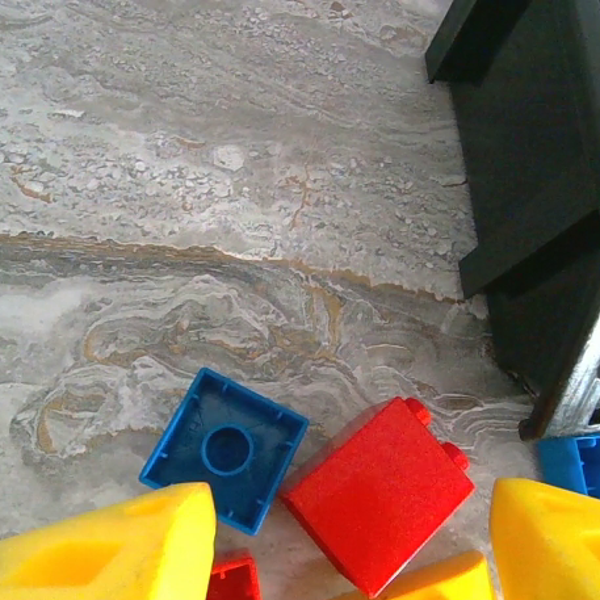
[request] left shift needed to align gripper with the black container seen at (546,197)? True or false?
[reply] false
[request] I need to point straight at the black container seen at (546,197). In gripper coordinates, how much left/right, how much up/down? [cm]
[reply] 5.2 centimetres right; 4.2 centimetres up
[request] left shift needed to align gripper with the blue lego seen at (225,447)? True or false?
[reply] true
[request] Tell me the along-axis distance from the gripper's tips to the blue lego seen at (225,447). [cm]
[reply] about 4.0 centimetres
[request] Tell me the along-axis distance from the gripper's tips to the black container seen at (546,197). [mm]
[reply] about 67 millimetres
